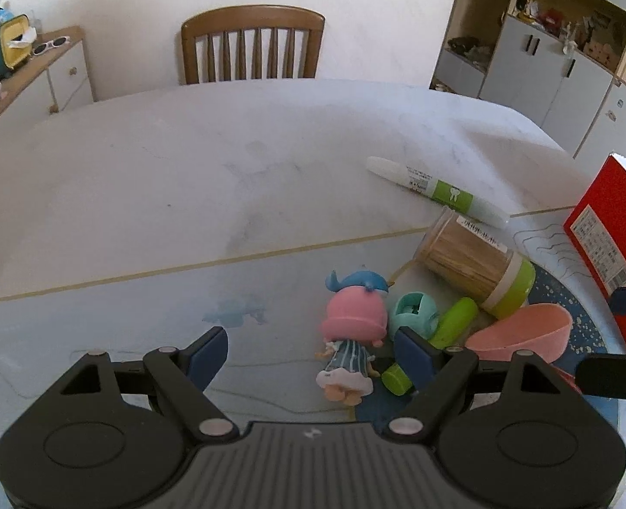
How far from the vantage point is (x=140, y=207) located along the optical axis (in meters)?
0.230

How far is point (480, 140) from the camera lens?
0.381 m

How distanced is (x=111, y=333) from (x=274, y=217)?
14.2 cm

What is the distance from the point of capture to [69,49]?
1.801ft

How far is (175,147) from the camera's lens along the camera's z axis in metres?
0.284

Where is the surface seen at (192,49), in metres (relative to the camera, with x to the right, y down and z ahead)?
(-0.343, -0.586, 0.743)

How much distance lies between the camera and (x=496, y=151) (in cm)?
37.3

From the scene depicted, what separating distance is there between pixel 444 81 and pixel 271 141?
2958 millimetres

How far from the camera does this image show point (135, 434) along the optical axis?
5.2 cm

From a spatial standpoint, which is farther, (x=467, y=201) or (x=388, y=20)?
(x=388, y=20)

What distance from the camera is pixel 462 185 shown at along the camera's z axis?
30.3 centimetres

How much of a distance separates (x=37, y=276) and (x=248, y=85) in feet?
1.130

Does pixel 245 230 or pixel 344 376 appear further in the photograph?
pixel 245 230

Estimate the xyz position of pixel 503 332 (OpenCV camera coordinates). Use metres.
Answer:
(0.119, 0.049, 0.173)

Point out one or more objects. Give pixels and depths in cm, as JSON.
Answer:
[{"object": "teal sharpener", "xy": [414, 314], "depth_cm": 17.4}, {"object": "pink-haired doll", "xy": [352, 338], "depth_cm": 16.5}, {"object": "toothpick jar", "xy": [477, 262], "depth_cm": 18.8}, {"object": "wooden chair", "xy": [252, 46], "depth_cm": 87.9}, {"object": "white-green tube", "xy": [438, 191], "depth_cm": 26.7}, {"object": "table", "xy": [185, 161], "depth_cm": 27.2}]

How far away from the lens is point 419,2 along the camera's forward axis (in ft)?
2.842

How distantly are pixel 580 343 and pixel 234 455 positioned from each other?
0.936 ft

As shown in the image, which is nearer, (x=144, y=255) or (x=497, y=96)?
(x=144, y=255)
